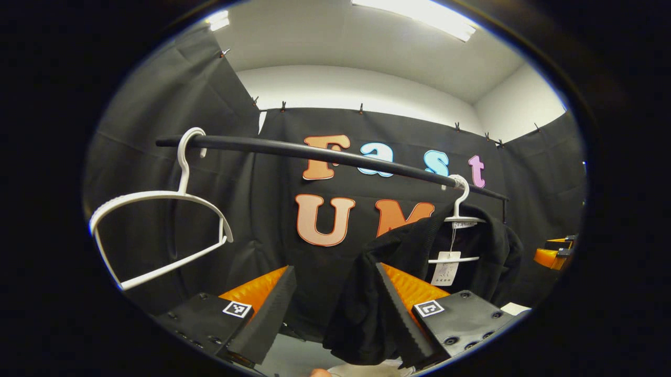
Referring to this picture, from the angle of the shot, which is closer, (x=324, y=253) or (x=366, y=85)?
(x=324, y=253)

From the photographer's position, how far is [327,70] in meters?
1.738

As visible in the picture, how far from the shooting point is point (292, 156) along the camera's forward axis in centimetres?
17.7

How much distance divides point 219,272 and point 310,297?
0.534 m

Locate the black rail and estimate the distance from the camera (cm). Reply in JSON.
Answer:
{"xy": [325, 154], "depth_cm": 18.5}

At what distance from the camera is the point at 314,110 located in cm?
109.2

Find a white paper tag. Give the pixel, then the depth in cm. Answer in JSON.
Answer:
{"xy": [445, 269], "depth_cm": 24.4}

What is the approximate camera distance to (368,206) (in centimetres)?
81.7

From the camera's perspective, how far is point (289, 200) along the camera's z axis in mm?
883

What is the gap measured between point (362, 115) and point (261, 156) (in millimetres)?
742

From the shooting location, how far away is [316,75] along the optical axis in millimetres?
1700

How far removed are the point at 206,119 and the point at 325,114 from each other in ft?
2.573

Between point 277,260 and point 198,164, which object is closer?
point 198,164

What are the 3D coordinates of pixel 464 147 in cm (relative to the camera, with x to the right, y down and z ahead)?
(94.5, -35.7, 92.3)

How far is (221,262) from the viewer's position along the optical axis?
0.589 metres

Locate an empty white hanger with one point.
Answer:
(157,231)

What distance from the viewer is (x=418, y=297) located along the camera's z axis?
76mm

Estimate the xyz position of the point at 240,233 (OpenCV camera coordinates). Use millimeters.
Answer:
(-482, 247, 738)

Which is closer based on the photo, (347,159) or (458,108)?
(347,159)

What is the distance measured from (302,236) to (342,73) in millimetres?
2264
